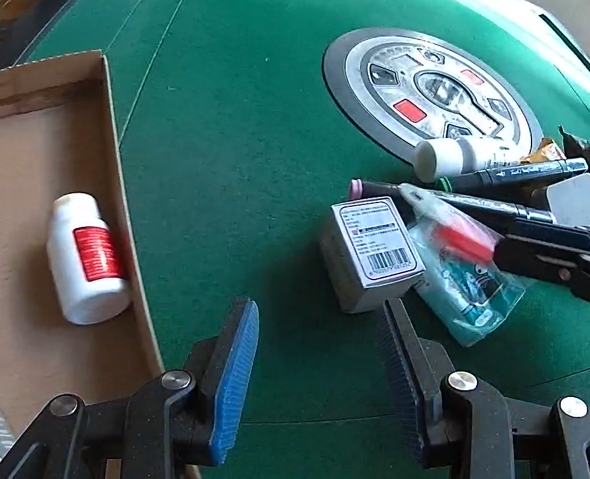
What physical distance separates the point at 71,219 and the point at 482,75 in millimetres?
405

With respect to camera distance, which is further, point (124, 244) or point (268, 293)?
point (268, 293)

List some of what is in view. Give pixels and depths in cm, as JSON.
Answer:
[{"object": "red label", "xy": [87, 256], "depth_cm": 14.8}, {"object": "cardboard tray", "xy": [10, 86], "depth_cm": 19.8}, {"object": "small barcode box", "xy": [370, 251], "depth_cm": 17.6}]

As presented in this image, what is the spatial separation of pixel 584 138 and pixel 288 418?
1.413 feet

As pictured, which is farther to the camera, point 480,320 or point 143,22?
point 143,22

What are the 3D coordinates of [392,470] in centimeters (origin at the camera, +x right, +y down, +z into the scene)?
(4.5, 11.1, 15.5)

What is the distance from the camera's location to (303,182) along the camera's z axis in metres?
0.236

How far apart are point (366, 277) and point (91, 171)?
0.562 ft

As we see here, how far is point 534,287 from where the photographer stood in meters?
0.221

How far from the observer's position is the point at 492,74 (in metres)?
0.363

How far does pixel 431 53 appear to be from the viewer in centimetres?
35.7

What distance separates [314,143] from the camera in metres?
0.256

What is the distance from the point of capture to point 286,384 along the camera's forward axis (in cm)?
17.2

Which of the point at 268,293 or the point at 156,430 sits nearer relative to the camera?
the point at 156,430

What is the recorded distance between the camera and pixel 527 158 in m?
0.252

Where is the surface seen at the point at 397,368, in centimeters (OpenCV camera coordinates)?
(2.5, 3.2, 8.9)

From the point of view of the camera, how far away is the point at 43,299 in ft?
0.537

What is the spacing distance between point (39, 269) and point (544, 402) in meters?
0.295
